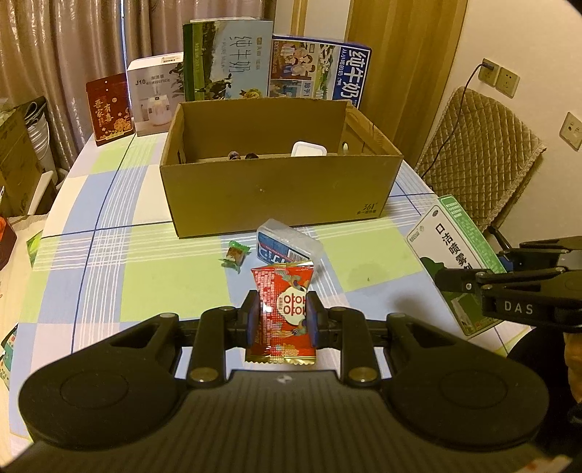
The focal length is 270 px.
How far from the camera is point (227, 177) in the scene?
327 millimetres

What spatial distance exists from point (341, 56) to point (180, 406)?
776 mm

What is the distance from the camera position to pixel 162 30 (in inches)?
40.81

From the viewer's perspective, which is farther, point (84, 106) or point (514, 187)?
point (84, 106)

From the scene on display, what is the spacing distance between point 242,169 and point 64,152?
166.3 cm

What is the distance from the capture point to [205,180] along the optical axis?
1.064 feet

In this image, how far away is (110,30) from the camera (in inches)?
35.51

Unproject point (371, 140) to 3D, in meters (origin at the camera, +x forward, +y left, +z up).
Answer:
(0.439, -0.152, 0.159)

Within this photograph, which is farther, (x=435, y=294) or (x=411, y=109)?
(x=411, y=109)

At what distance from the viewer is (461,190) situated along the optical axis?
84.0 centimetres

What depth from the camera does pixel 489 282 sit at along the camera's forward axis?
0.476 feet

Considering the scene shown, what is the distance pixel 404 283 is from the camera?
14.64 inches

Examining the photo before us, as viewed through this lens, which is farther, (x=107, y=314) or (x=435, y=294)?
(x=435, y=294)

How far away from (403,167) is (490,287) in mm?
526

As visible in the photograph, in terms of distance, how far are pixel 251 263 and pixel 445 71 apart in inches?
41.80

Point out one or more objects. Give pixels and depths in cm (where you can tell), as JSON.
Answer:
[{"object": "small green-wrapped candy", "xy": [235, 255], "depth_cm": 36.6}, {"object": "red snack packet", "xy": [282, 309], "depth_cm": 15.1}, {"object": "clear plastic case", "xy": [289, 244]}, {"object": "cardboard box", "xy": [276, 197], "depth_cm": 37.1}, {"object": "white lidded container", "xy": [308, 148], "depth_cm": 49.8}]

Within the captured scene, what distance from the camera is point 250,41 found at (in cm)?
50.6

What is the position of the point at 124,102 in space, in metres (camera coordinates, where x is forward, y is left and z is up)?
(0.522, 0.389, 0.314)
